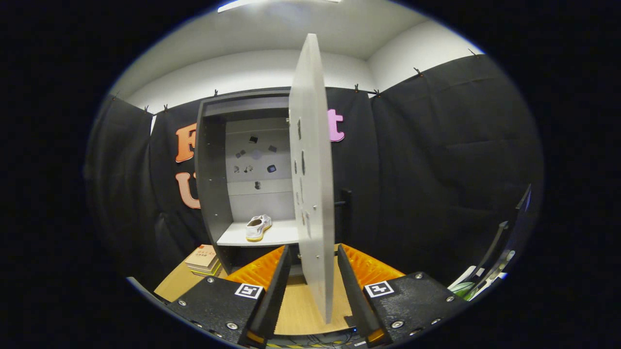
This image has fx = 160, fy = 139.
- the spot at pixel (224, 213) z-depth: 63 cm.
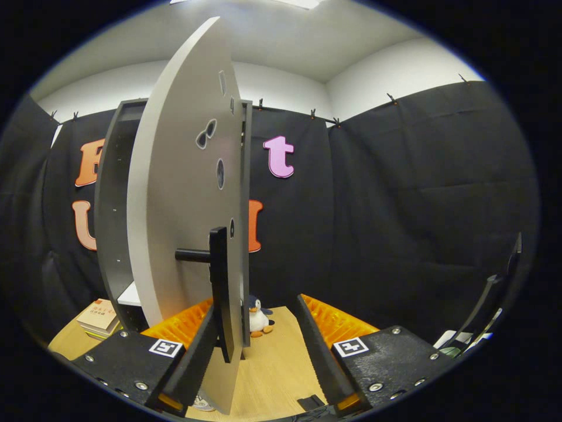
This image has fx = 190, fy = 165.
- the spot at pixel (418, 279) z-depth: 66 cm.
